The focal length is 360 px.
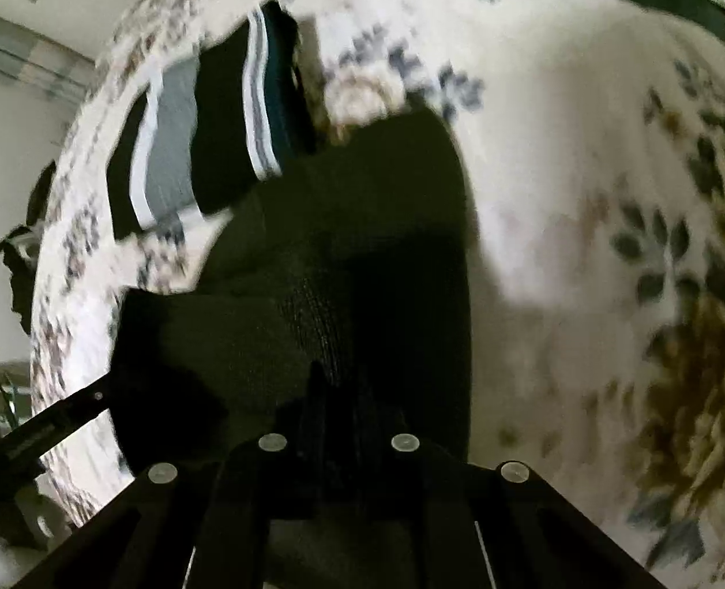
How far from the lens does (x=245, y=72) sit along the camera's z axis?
280mm

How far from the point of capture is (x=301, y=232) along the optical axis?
257 mm

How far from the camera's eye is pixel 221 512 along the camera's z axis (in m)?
0.054

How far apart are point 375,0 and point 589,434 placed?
44.1 centimetres

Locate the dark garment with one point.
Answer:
[340,258]

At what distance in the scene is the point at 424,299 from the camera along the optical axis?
0.713ft

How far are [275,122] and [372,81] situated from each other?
0.098 metres

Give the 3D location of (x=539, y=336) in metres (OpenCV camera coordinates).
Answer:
(0.112, 0.027, 0.202)

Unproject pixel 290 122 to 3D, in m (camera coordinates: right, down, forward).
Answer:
(-0.060, -0.148, 0.274)

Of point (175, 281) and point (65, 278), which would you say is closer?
point (175, 281)

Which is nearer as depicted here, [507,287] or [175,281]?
[507,287]

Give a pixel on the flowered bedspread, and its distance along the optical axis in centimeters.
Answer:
(599, 166), 19.4 centimeters

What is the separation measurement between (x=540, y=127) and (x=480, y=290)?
0.130m

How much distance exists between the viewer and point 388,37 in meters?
0.278

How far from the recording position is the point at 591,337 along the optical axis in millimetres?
187

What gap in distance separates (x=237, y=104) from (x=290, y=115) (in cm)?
5.8

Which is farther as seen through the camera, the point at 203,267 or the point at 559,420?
the point at 203,267

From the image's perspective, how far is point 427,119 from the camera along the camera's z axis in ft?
0.786

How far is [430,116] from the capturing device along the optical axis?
0.240 meters
